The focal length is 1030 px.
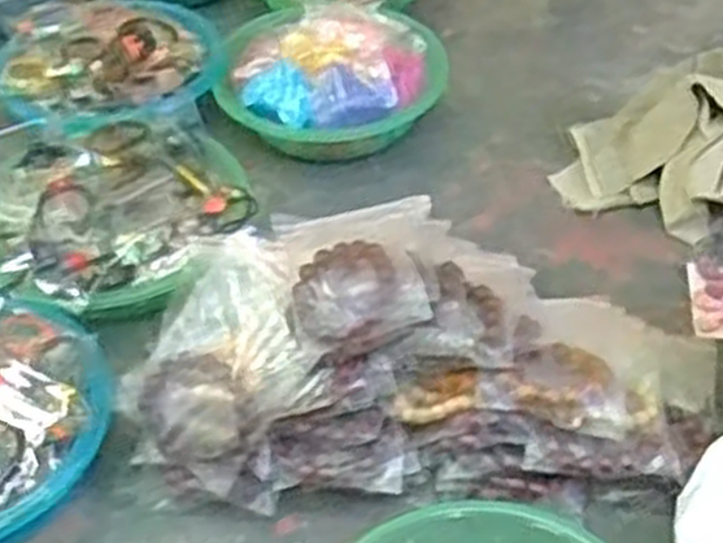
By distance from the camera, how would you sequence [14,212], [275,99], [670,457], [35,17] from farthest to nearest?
[35,17], [275,99], [14,212], [670,457]

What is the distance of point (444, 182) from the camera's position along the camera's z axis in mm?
1044

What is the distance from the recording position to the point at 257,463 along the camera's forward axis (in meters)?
0.766

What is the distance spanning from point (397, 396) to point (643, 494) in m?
0.199

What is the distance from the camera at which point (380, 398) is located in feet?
2.515

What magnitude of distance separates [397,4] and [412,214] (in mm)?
464

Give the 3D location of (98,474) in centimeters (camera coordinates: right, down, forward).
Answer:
(-20.7, 16.1, 83.5)

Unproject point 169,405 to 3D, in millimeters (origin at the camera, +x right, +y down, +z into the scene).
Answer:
(-142, 100, 782)

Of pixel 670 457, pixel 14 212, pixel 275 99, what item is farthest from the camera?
pixel 275 99

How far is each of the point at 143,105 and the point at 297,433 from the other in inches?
16.89

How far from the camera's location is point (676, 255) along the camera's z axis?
0.965 m

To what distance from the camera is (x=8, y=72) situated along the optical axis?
3.475ft

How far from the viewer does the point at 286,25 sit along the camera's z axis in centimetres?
112.1

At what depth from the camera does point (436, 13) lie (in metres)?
1.292

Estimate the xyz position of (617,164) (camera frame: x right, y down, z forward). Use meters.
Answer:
(0.260, -0.109, 1.033)

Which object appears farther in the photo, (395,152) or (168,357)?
(395,152)

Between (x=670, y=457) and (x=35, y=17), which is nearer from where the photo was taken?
(x=670, y=457)

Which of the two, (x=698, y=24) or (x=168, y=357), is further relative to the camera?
(x=698, y=24)

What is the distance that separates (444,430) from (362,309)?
113mm

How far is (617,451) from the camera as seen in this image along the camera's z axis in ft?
2.459

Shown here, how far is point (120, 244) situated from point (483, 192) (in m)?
0.356

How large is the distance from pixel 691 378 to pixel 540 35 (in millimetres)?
583

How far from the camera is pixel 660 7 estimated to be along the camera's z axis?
51.29 inches
